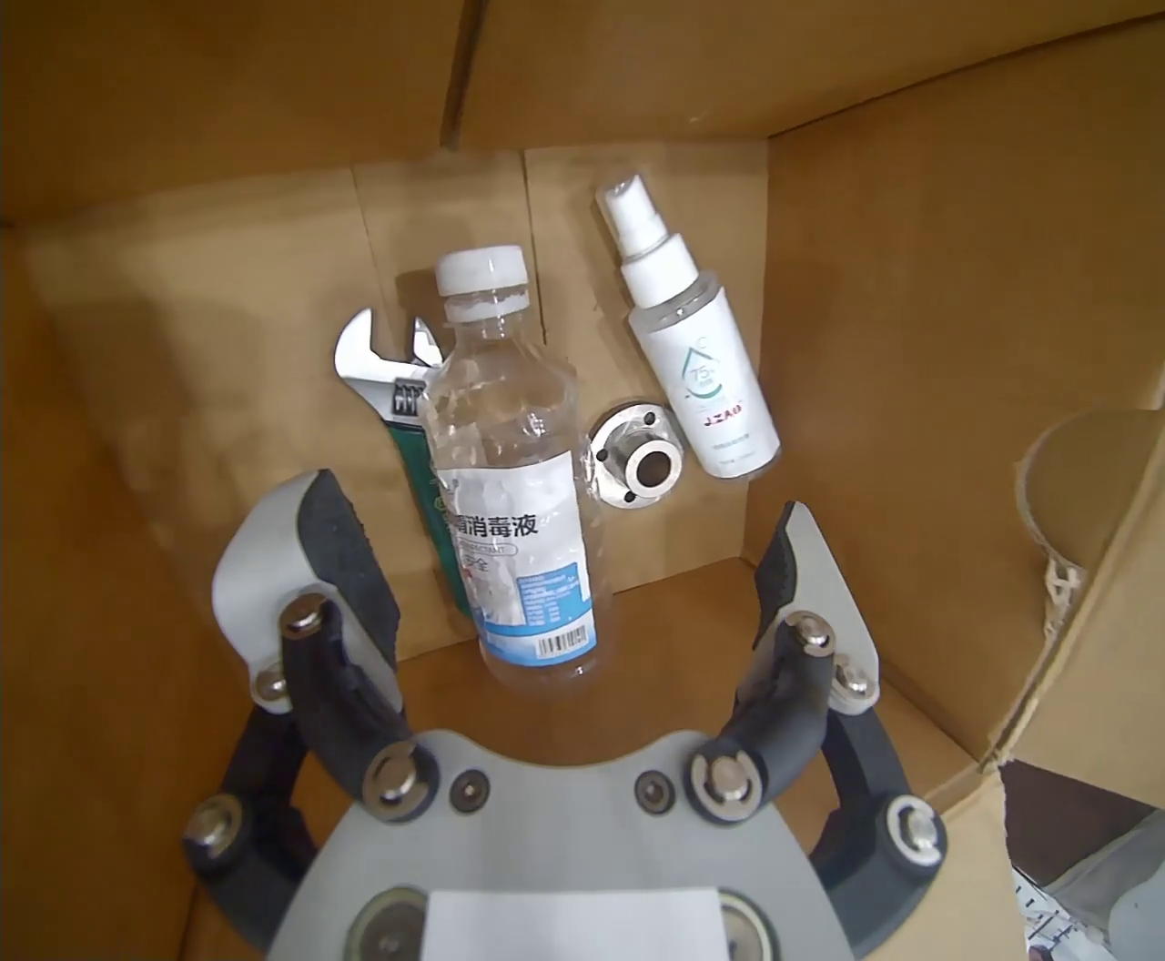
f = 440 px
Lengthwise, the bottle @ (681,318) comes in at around 14 centimeters.
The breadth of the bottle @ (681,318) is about 4 centimeters.
